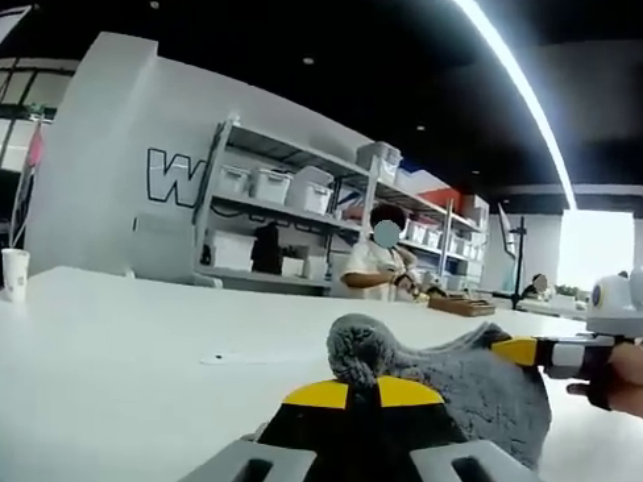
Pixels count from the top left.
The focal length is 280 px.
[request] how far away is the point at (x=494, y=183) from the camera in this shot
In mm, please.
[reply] 4226
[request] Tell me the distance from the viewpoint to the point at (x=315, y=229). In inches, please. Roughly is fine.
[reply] 125
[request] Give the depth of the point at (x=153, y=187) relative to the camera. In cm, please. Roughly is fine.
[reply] 217
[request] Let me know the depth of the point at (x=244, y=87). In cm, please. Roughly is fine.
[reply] 256
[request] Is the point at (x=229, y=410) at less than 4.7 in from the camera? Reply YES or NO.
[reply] NO
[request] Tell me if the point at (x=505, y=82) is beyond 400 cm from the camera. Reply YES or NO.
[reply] NO
